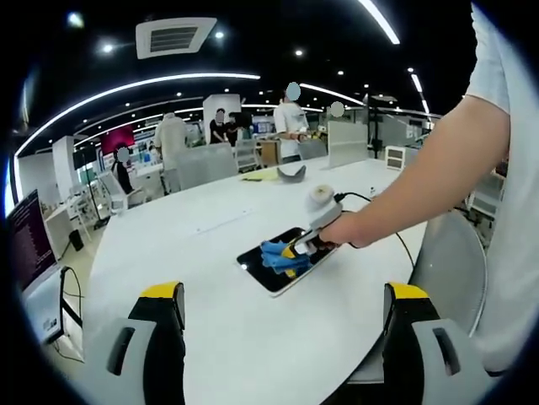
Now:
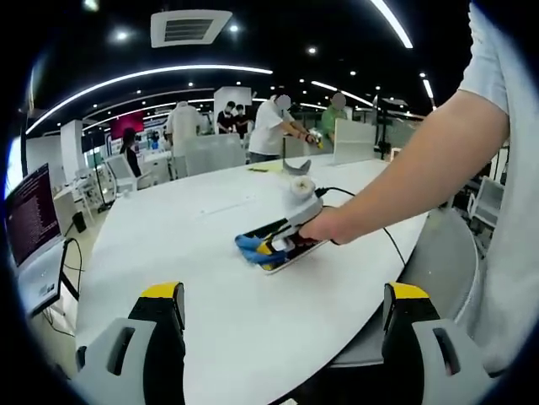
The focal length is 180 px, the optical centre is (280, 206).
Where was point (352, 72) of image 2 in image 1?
[340, 72]
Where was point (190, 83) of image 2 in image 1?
[179, 93]
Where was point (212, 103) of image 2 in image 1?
[201, 112]
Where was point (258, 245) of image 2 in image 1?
moved
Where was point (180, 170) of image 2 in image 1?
[173, 183]
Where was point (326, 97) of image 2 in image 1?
[315, 98]
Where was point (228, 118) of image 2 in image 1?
[220, 126]
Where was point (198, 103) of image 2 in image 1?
[187, 112]
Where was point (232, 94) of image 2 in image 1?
[221, 101]
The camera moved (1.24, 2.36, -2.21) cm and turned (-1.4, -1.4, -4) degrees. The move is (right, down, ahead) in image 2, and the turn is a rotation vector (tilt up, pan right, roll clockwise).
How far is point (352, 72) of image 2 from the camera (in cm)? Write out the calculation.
Same point in image 1: (340, 72)
Lens distortion: too large to triangulate
Estimated depth ~ 369.8 cm
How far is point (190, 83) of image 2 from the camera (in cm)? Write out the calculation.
Same point in image 1: (179, 93)
Lens distortion: too large to triangulate
Estimated depth ~ 415.0 cm
